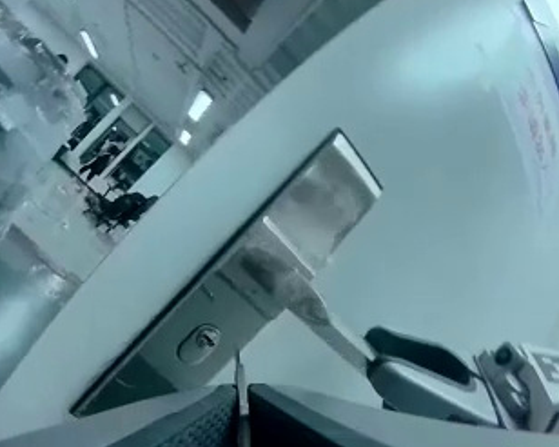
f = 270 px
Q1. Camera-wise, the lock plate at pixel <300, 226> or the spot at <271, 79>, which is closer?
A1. the lock plate at pixel <300, 226>

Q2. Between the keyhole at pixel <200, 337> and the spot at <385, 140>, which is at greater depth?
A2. the spot at <385, 140>

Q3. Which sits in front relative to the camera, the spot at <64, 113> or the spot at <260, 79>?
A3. the spot at <64, 113>

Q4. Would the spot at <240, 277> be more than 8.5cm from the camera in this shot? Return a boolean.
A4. true

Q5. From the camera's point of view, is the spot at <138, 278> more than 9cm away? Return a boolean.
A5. true

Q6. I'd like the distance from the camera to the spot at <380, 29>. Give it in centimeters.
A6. 25.3cm

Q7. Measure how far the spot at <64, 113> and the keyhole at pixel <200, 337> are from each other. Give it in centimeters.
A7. 90.5cm

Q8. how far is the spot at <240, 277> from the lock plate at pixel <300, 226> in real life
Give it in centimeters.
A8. 6.3cm

